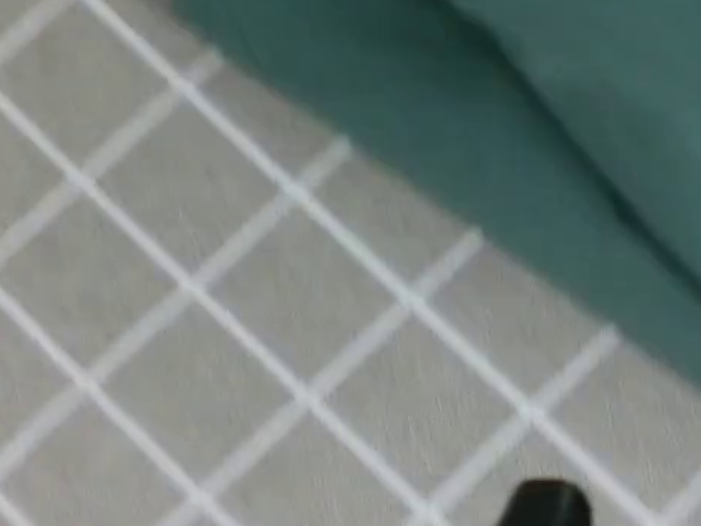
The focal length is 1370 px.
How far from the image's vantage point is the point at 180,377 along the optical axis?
0.413 metres

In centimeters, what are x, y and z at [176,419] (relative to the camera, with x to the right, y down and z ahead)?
(-4.8, 4.4, 41.0)

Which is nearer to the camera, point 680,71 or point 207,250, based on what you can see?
point 680,71

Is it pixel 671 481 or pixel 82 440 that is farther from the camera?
pixel 82 440

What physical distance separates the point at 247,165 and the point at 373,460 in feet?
0.320

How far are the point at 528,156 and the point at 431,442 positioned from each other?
0.275ft

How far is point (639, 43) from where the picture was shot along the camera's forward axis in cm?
36.9

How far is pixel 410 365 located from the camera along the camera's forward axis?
0.391 m

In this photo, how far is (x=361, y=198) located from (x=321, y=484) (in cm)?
8.2

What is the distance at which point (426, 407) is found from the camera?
38.7cm

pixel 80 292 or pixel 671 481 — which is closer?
pixel 671 481

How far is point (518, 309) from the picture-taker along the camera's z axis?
0.384m

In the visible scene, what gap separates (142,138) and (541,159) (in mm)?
126

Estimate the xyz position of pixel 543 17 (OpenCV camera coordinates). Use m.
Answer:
(0.053, -0.069, 0.382)

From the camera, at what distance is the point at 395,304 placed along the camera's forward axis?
39.7cm

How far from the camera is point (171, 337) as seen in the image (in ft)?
1.366

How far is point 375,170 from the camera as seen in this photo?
0.408m

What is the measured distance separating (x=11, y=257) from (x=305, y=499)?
11.9 cm

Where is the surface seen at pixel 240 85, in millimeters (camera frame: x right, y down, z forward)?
(-33, -54, 430)

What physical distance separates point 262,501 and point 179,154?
0.353 ft

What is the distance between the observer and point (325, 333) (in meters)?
0.402
